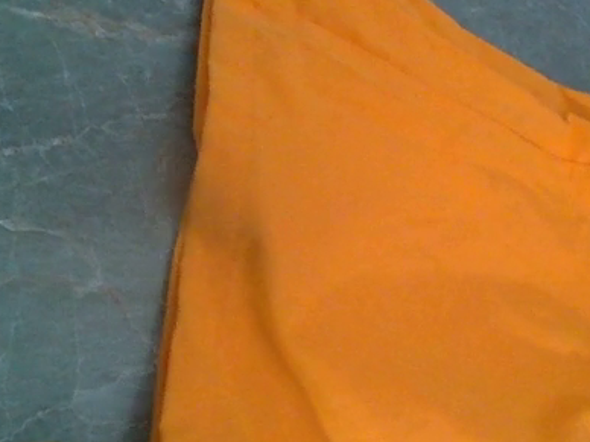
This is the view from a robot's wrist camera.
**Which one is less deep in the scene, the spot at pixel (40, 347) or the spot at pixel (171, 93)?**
spot at pixel (40, 347)

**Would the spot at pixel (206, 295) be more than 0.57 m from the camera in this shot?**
no

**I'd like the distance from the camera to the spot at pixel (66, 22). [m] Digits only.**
0.24

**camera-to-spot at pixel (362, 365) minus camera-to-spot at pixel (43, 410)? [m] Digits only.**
0.06

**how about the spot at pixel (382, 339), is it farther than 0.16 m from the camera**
yes

